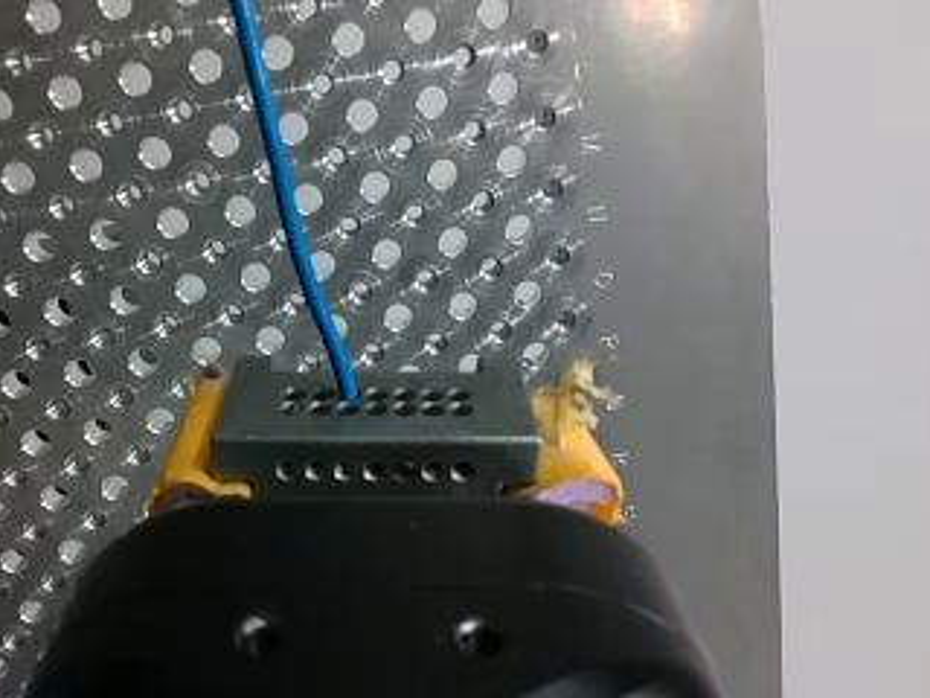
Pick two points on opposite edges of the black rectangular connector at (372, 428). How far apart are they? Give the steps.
True size ~ 4.1 cm
Edges: (216, 428), (533, 428)
Size in pixels = 533 - 216 = 317 px
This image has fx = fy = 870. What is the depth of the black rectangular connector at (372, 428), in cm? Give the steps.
Depth = focal length * true size / size in pixels = 870 * 4.1 / 317 = 11.3 cm
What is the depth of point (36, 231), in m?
0.257
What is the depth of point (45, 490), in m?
0.284
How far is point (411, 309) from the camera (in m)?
0.266
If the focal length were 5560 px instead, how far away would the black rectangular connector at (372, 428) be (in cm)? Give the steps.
Depth = focal length * true size / size in pixels = 5560 * 4.1 / 317 = 71.9 cm
